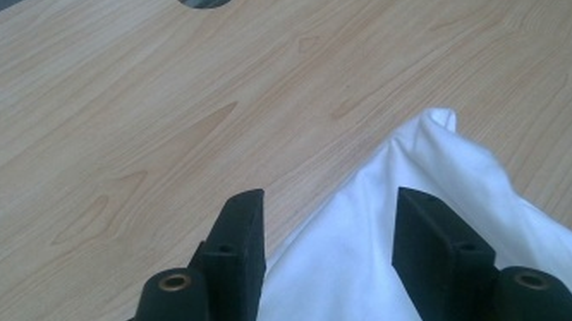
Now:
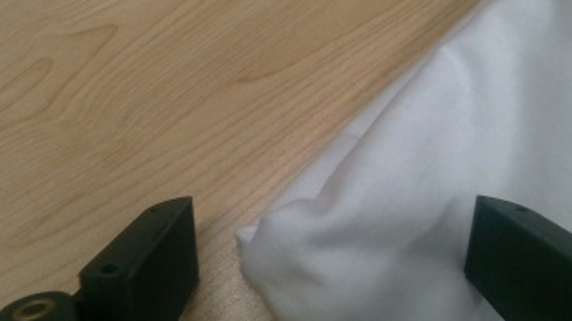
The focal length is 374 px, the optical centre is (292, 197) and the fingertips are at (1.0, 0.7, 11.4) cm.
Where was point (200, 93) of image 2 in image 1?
[199, 216]
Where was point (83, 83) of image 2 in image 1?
[128, 211]
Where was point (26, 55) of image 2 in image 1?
[92, 194]
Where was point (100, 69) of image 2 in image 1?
[138, 202]
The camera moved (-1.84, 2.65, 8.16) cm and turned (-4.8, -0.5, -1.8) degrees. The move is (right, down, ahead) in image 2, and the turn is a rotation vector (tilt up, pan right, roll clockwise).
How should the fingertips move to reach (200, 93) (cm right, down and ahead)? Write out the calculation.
Match in image 1: (199, 216)
Lens distortion: small
With the camera's turn undone = (199, 216) rotated by (4.8, 0.5, 1.8) degrees = (202, 182)
Parallax in y = 182 - 93 = 89 px
Pixels from centre = 182 - 197 = -15 px
Depth = (focal length * move down - pixels from centre * move ahead) / parallax = (374 * 2.65 - (-15) * 8.16) / 89 = (991.1 - (-122.4)) / 89 = 1113.5 / 89 = 12.5 cm
Right of the camera = (x - centre x) * depth / focal length = (200 - 292) * 12.5 / 374 = -3.1 cm
Down from the camera = (y - centre y) * depth / focal length = (93 - 197) * 12.5 / 374 = -3.5 cm
From the fingertips = (right, down, depth) - fingertips = (-3.1, -3.5, 12.5) - (1.0, 0.7, 11.4) = (-4.1, -4.2, 1.1) cm
Is that point where the fingertips would close? no
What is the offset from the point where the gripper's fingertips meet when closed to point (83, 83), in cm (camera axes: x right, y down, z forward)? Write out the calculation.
Match in image 1: (128, 211)
Lens distortion: small
With the camera's turn undone = (128, 211) rotated by (4.8, 0.5, 1.8) degrees = (132, 175)
Parallax in y = 175 - 83 = 92 px
Pixels from centre = 175 - 197 = -22 px
Depth = (focal length * move down - pixels from centre * move ahead) / parallax = (374 * 2.65 - (-22) * 8.16) / 92 = (991.1 - (-179.52)) / 92 = 1170.62 / 92 = 12.7 cm
Right of the camera = (x - centre x) * depth / focal length = (83 - 292) * 12.7 / 374 = -7.1 cm
Down from the camera = (y - centre y) * depth / focal length = (83 - 197) * 12.7 / 374 = -3.9 cm
From the fingertips = (right, down, depth) - fingertips = (-7.1, -3.9, 12.7) - (1.0, 0.7, 11.4) = (-8.1, -4.6, 1.3) cm
Is that point where the fingertips would close? no
